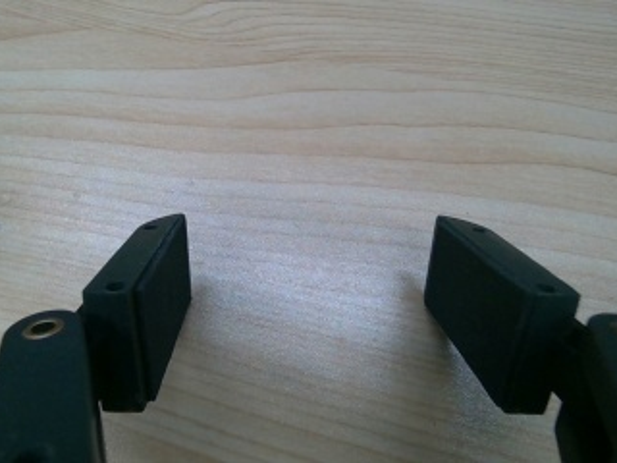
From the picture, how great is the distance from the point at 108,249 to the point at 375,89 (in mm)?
101

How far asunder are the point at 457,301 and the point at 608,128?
0.350 ft

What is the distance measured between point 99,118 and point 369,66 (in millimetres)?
95

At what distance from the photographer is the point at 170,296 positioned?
0.078m

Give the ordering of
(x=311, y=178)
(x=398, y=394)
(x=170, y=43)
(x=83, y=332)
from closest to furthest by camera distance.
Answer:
(x=83, y=332) → (x=398, y=394) → (x=311, y=178) → (x=170, y=43)

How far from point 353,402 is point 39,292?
8.3cm

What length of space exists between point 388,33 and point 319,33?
0.027 metres

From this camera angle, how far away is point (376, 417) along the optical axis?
9.6cm

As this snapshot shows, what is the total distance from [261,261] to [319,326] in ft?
0.076

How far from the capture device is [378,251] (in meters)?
0.117

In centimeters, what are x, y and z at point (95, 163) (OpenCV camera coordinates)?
(-6.5, -2.1, 12.3)

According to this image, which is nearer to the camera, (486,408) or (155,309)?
(155,309)

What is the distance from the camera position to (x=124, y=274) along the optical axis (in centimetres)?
6.7

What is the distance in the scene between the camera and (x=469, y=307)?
8.1cm

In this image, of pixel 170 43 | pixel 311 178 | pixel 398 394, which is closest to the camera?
pixel 398 394

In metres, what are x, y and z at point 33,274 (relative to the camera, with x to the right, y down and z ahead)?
(-0.072, 0.011, 0.104)

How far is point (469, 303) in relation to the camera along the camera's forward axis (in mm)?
81

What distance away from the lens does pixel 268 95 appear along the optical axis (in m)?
0.142

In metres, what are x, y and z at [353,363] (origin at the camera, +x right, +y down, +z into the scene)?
(0.011, 0.031, 0.101)

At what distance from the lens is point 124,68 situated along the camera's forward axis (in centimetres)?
14.4

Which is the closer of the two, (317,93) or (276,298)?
(276,298)

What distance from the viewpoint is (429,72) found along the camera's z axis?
0.504ft

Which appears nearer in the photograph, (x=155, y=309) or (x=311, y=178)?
(x=155, y=309)
